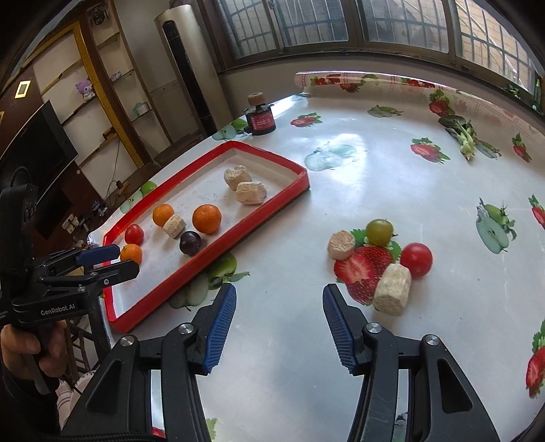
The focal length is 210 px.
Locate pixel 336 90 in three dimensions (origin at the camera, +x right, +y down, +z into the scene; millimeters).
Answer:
(168, -418, 488)

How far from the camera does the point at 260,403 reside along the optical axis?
0.125 metres

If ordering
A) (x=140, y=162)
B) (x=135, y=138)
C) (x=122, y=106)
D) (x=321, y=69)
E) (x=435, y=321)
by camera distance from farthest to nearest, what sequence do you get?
(x=140, y=162) → (x=135, y=138) → (x=122, y=106) → (x=321, y=69) → (x=435, y=321)

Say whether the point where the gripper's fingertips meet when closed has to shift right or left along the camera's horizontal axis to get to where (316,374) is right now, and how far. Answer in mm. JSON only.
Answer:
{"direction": "right", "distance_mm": 28}

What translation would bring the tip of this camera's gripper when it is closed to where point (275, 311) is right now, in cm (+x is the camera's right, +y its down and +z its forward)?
(-0.4, 3.1, 4.5)

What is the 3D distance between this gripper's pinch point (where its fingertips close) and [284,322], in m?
0.054

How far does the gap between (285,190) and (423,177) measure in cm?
19.6

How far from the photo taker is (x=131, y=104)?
4.327 ft

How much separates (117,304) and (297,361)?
23.2cm

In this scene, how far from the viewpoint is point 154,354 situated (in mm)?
62

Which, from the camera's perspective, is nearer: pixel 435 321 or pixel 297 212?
pixel 435 321

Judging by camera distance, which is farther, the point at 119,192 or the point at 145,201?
the point at 119,192

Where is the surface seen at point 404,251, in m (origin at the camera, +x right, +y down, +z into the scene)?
(0.109, 0.015, 0.158)

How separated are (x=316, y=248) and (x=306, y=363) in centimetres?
11.1

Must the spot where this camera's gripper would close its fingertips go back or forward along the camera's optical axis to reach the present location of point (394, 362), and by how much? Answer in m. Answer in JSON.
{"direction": "back", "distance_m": 0.075}

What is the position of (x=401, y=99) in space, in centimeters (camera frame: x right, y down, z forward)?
(32.6, -35.8, 39.7)

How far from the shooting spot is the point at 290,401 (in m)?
0.123

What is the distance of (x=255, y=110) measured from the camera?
0.385 m

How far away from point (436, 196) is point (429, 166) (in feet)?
0.232

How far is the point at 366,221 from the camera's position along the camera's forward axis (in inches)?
8.33

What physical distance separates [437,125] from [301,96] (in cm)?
39.9

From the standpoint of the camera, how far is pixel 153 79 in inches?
53.11

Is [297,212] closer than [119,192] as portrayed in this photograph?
Yes

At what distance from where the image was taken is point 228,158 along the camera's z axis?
0.371 metres

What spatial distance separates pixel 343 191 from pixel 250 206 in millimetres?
118

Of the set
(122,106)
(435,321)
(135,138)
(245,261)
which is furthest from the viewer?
(135,138)

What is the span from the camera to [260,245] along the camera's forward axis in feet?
0.739
